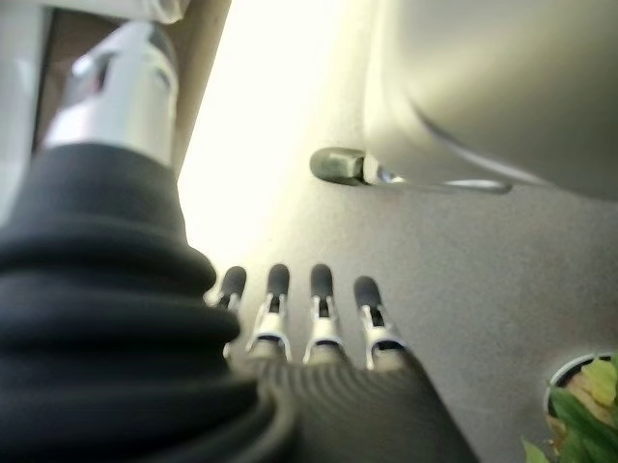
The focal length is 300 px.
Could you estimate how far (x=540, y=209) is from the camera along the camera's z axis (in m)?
0.53

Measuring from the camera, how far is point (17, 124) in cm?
41.9

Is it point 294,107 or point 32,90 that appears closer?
point 32,90

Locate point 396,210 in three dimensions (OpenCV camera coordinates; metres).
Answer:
(0.210, -0.009, 0.580)

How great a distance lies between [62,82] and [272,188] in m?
0.35

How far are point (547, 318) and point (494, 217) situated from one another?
19.3 centimetres

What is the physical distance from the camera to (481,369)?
56.0 centimetres

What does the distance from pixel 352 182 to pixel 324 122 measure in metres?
0.13

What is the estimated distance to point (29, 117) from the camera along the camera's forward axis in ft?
1.40

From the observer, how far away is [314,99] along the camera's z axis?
1.874ft

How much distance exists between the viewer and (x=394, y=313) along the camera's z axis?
23.14 inches

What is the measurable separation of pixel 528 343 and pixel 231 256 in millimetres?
559

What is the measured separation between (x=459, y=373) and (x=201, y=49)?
69.3cm

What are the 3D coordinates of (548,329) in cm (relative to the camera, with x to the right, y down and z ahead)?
(45.3, 19.6, 53.6)

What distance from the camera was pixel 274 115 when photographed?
1.903ft

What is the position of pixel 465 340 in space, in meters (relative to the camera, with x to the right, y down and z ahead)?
(0.328, 0.229, 0.565)

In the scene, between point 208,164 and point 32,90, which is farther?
point 208,164

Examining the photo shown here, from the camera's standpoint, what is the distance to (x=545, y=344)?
1.766ft

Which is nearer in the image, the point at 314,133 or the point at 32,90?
the point at 32,90

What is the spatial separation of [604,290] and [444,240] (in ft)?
0.85

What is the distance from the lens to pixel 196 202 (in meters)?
0.60
